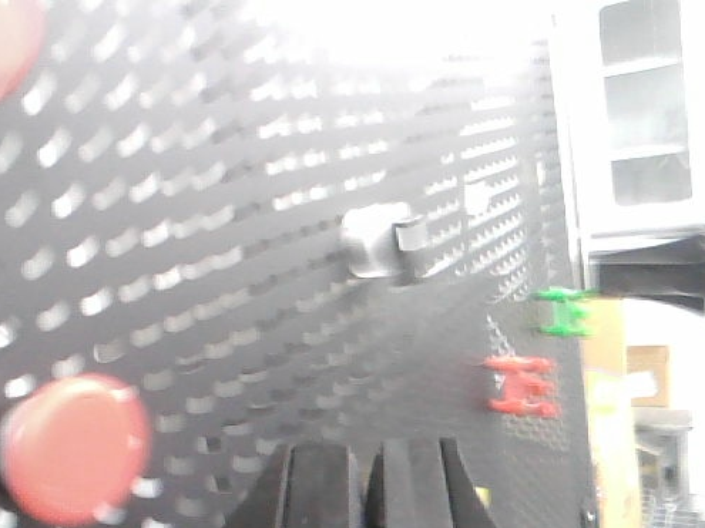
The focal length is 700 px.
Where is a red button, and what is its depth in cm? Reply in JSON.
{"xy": [74, 449], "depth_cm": 18.2}
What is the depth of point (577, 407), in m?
0.748
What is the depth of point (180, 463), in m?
0.243
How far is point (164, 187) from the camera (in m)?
0.235
